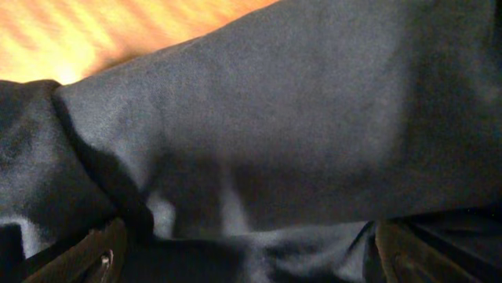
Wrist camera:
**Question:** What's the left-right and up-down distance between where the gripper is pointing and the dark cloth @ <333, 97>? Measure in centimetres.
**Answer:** 2.8 centimeters right and 4.9 centimeters up, roughly.

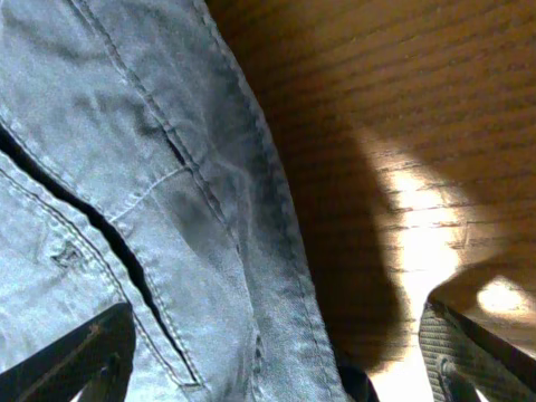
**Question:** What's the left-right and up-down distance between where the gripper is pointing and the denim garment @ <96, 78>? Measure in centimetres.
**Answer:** 5.3 centimeters left and 5.9 centimeters up, roughly.

